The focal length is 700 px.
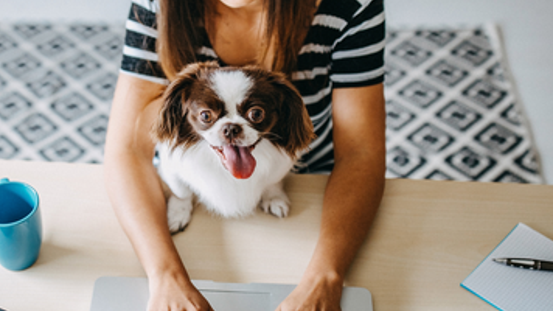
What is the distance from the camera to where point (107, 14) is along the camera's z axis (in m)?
2.69

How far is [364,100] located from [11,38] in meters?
1.87

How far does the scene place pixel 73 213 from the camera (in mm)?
1056

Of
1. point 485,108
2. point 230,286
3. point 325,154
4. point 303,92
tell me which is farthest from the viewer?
point 485,108

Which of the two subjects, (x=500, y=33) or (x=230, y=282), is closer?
(x=230, y=282)

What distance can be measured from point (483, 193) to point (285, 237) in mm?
324

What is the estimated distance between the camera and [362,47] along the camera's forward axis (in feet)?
3.62

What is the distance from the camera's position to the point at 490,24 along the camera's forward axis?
2764 millimetres

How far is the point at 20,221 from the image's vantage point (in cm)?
90

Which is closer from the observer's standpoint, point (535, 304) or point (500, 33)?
point (535, 304)

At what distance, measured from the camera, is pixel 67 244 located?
1.01 meters

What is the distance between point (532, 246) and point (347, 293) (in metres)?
0.28

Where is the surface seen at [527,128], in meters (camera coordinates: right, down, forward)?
(0.79, -0.09, 2.38)

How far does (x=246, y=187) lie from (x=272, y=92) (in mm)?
148

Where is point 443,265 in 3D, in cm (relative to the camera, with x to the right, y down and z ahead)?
(23, 15, 104)

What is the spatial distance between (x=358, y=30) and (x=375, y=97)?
110 millimetres

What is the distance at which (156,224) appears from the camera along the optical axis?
1.00 metres

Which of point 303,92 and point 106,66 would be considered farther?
point 106,66

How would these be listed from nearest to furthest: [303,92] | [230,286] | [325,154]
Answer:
[230,286] < [303,92] < [325,154]

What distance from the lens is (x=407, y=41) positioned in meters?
2.66

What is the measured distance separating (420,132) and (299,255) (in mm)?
1399

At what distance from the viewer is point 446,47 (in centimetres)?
265

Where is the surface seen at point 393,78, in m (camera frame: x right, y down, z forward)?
(0.40, -0.27, 2.51)
